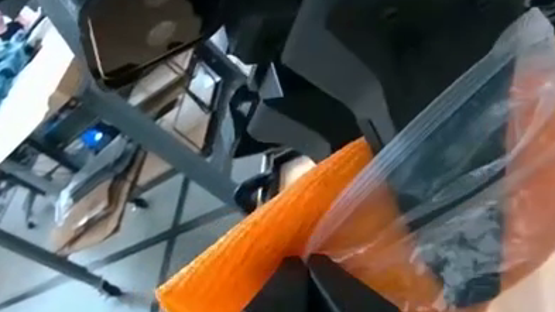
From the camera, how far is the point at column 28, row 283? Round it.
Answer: The point at column 28, row 283 sits about 377 cm away.
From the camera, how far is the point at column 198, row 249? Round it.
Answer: The point at column 198, row 249 sits about 240 cm away.
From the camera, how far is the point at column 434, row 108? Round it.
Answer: The point at column 434, row 108 sits about 10 cm away.
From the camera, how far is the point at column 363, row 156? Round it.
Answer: The point at column 363, row 156 sits about 12 cm away.
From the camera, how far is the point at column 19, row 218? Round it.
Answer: The point at column 19, row 218 sits about 465 cm away.
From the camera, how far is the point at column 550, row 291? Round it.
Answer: The point at column 550, row 291 sits about 39 cm away.
